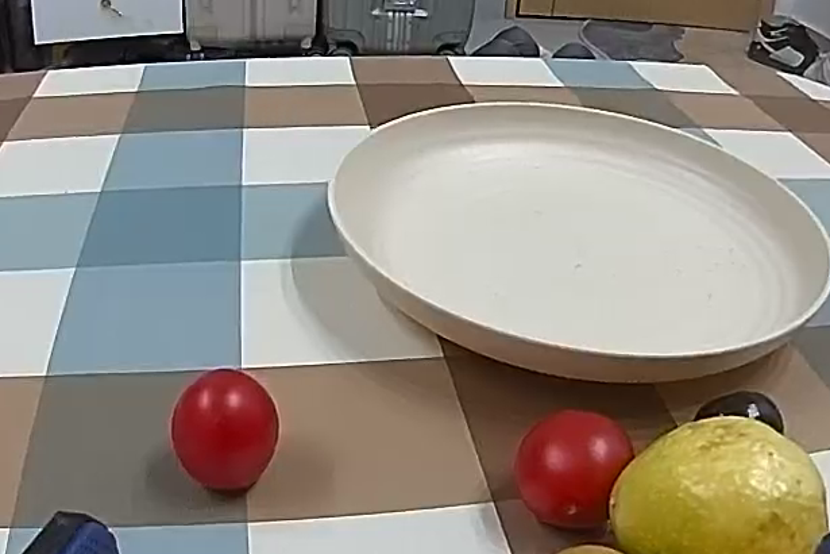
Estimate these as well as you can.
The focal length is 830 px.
(1) Facing the same way as the lens, would the tomato at (227, 412) be off to your left or right?
Solution: left
(2) If one sentence says the cream plate at (564, 242) is not left of centre and another says the cream plate at (564, 242) is not right of centre, which sentence is wrong, the first or the second?
Solution: the second
(3) The tomato at (227, 412) gets reached by a sideways scan starting at the image centre if the scan goes which way, right or left?
Solution: left
